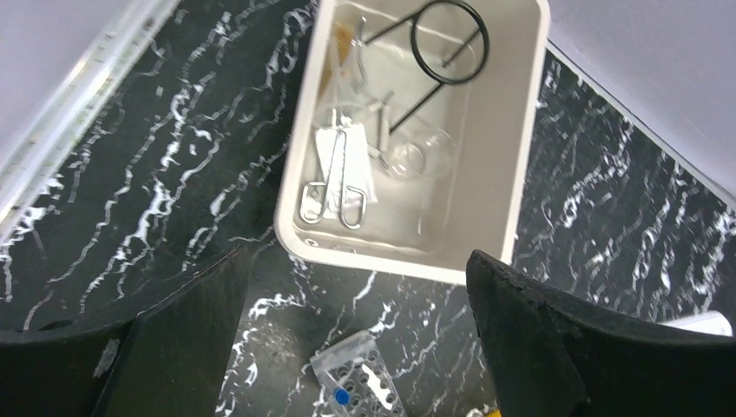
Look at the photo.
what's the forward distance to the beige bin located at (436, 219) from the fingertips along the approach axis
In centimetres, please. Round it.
20 centimetres
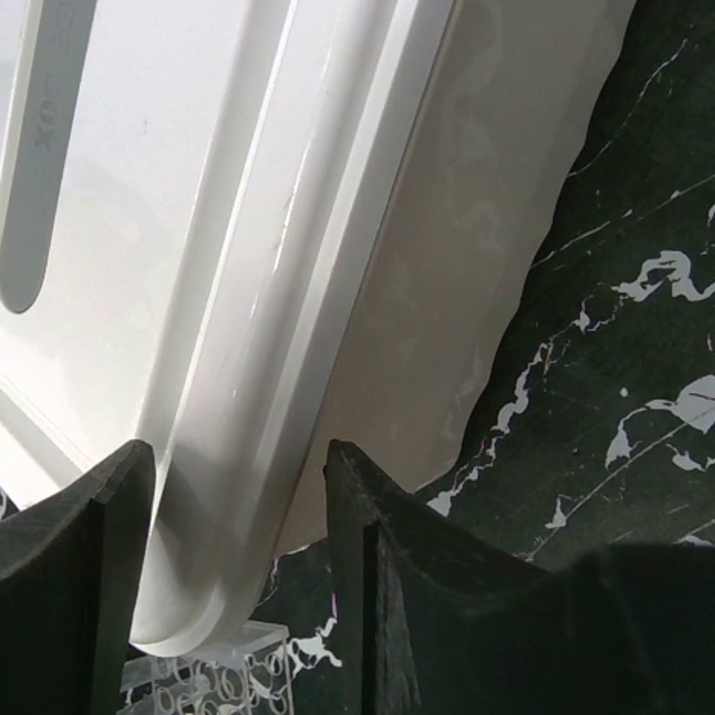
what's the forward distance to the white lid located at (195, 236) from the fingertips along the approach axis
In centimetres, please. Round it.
3 centimetres
